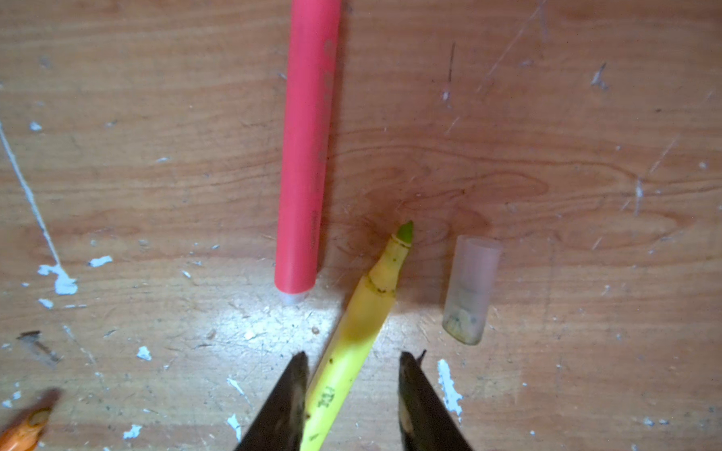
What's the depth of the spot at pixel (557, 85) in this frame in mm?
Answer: 93 millimetres.
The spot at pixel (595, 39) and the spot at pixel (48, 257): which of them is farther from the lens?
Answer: The spot at pixel (48, 257).
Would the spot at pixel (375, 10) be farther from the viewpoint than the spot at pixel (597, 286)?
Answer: No.
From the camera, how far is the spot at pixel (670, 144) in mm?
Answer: 98 millimetres.
